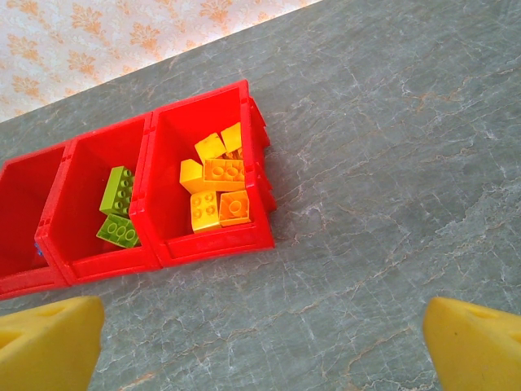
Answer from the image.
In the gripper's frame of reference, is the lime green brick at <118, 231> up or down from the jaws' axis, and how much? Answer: down: 0.133 metres
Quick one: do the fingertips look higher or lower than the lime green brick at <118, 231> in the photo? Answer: lower
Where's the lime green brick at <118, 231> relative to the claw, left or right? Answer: left
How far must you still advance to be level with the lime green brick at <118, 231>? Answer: approx. 0.249 metres
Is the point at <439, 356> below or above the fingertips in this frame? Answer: below
